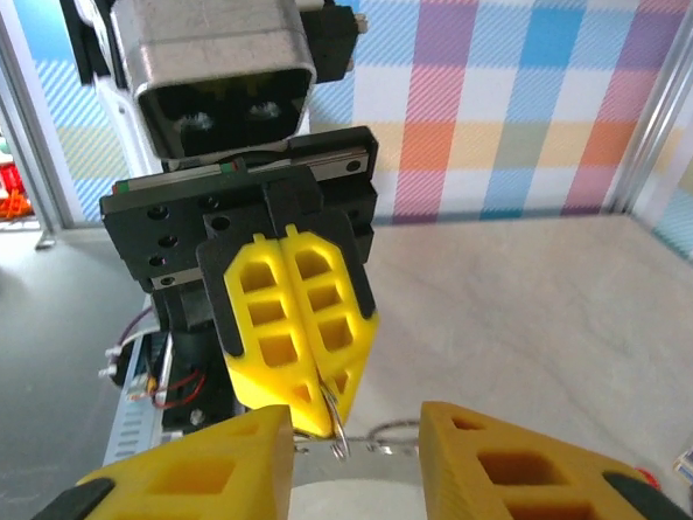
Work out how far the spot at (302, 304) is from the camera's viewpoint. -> Approx. 144 mm.
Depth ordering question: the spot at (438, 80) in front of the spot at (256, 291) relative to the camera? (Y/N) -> N.
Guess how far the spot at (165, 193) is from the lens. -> Approx. 148 mm.
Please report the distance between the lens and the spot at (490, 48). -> Approx. 692 mm.
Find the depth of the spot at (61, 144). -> Approx. 657 mm.
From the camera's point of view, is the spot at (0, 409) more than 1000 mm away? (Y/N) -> N.
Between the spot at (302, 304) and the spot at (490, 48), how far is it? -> Approx. 685 mm.
